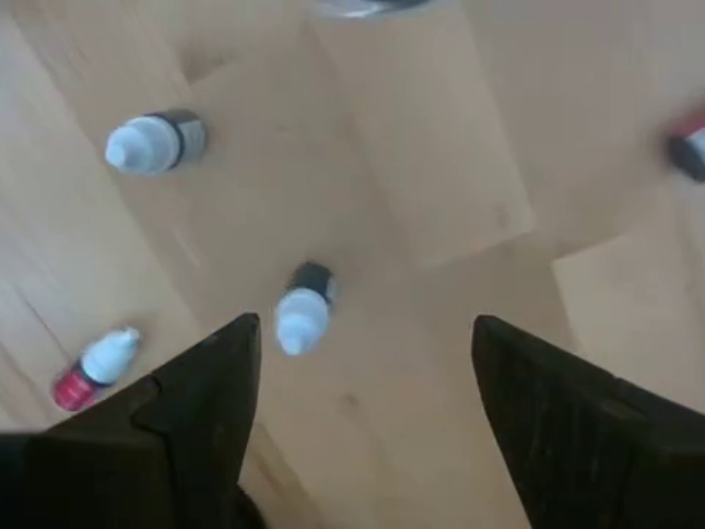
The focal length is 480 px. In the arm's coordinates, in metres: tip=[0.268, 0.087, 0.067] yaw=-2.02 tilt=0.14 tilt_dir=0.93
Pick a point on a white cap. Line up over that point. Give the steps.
White cap: at (109, 353)
Spot straight below the gripper: (383, 245)
Offset right in the image ~ -0.110 m
Offset up in the image ~ -0.046 m
Image right, in the arm's axes = (cos(yaw), sin(yaw)) = (cos(-2.02), sin(-2.02)) = (-0.434, -0.901)
Image up, in the arm's axes = (-sin(yaw), cos(yaw)) = (0.901, -0.434)
Move = offset right * image right + offset up * image up = -0.110 * (-0.434, -0.901) + (-0.046) * (0.901, -0.434) = (0.006, 0.119) m
Target = tip + move = (0.268, 0.087) + (0.006, 0.119) = (0.274, 0.206) m
Length of the move = sqrt(0.006**2 + 0.119**2) = 0.119 m
Already lined up (within 0.02 m)? 0.119 >= 0.02, so no
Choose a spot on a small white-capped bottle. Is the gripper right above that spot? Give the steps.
Small white-capped bottle: at (304, 309)
Spot straight below the gripper: (383, 245)
Offset right in the image ~ -0.023 m
Offset up in the image ~ -0.012 m
Image right, in the arm's axes = (cos(yaw), sin(yaw)) = (cos(-2.02), sin(-2.02)) = (-0.434, -0.901)
Image up, in the arm's axes = (-sin(yaw), cos(yaw)) = (0.901, -0.434)
Move = offset right * image right + offset up * image up = -0.023 * (-0.434, -0.901) + (-0.012) * (0.901, -0.434) = (-0.001, 0.026) m
Target = tip + move = (0.268, 0.087) + (-0.001, 0.026) = (0.267, 0.113) m
Length of the move = sqrt((-0.001)**2 + 0.026**2) = 0.026 m
Lined up (within 0.02 m)? 0.026 >= 0.02, so no
